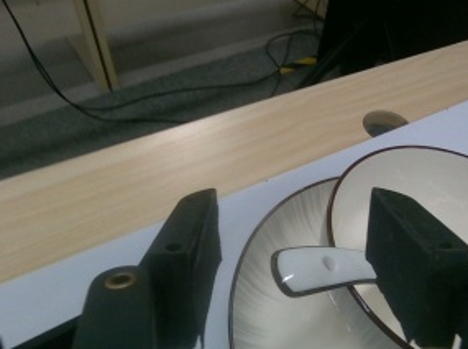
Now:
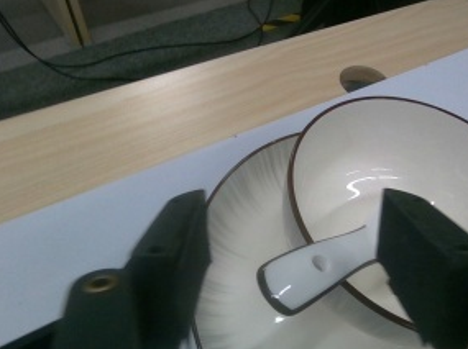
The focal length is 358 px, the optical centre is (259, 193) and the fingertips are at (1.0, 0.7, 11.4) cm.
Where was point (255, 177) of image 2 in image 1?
[289, 222]
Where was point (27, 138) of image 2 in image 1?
[70, 183]
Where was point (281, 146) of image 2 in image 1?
[313, 192]
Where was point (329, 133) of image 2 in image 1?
[363, 181]
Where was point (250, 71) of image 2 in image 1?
[276, 117]
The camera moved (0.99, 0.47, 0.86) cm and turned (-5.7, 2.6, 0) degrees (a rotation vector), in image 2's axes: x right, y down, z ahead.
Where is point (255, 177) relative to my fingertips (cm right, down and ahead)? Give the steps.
In image 1: (289, 222)
Lens distortion: small
Corrected for the turn = (289, 222) rotated by (5.7, -2.6, 0) degrees = (273, 186)
Parallax in x = 273 - 255 = 18 px
Pixels from centre = 273 - 259 = 14 px
Depth = (focal length × move right - pixels from centre × move ahead) / parallax = (358 × 0.99 - 14 × 0.86) / 18 = (354.42 - 12.04) / 18 = 342.38 / 18 = 19.0 cm
Right of the camera = (x - centre x) × depth / focal length = (255 - 259) × 19.0 / 358 = -0.2 cm
Down from the camera = (y - centre y) × depth / focal length = (177 - 193) × 19.0 / 358 = -0.8 cm
From the fingertips = (right, down, depth) - fingertips = (-0.2, -0.8, 19.0) - (1.0, 0.7, 11.4) = (-1.2, -1.5, 7.6) cm
Between the fingers? no
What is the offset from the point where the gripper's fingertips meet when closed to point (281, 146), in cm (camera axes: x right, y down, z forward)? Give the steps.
In image 1: (313, 192)
Lens distortion: small
Corrected for the turn = (313, 192) rotated by (5.7, -2.6, 0) degrees = (297, 156)
Parallax in x = 297 - 281 = 16 px
Pixels from centre = 297 - 259 = 38 px
Depth = (focal length × move right - pixels from centre × move ahead) / parallax = (358 × 0.99 - 38 × 0.86) / 16 = (354.42 - 32.68) / 16 = 321.74 / 16 = 20.1 cm
Right of the camera = (x - centre x) × depth / focal length = (281 - 259) × 20.1 / 358 = 1.2 cm
Down from the camera = (y - centre y) × depth / focal length = (146 - 193) × 20.1 / 358 = -2.6 cm
From the fingertips = (right, down, depth) - fingertips = (1.2, -2.6, 20.1) - (1.0, 0.7, 11.4) = (0.2, -3.3, 8.7) cm
Between the fingers? no
